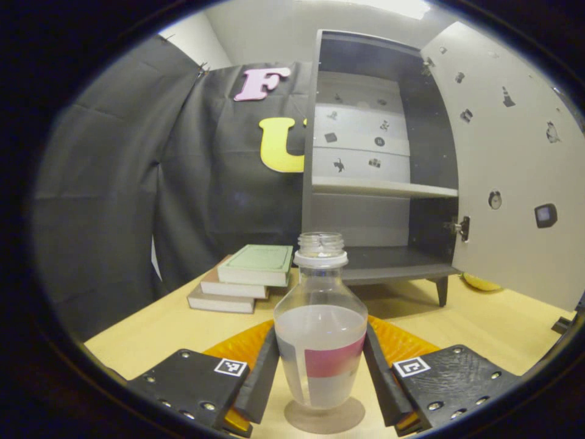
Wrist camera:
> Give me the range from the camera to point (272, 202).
81.1 cm.
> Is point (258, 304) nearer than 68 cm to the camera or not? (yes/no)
Yes.
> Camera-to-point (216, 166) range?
83.1 cm.
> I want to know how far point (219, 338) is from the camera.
31.1 cm.
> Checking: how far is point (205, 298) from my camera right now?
41.9 cm.
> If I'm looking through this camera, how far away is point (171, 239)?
80.2 cm.
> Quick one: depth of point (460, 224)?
31.7 cm.
